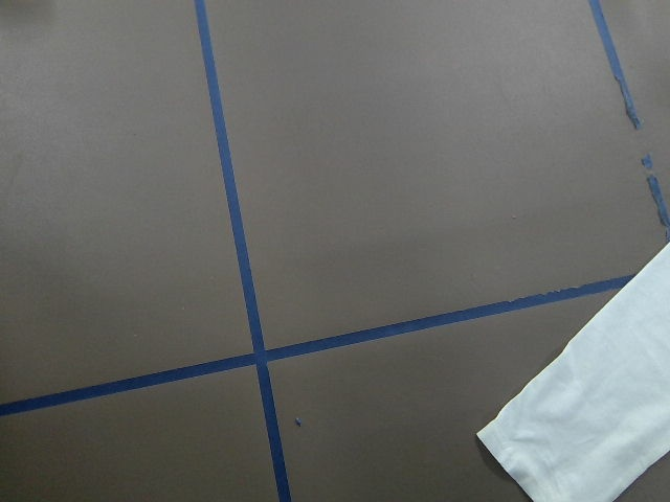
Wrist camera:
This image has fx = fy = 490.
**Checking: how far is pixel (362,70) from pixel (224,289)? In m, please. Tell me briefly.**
~0.252 m

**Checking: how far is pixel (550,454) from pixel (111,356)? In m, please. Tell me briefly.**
~0.395 m

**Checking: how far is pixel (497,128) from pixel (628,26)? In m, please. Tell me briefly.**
~0.182 m

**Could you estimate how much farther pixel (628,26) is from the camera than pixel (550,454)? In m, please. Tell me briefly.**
It's 0.073 m deeper.

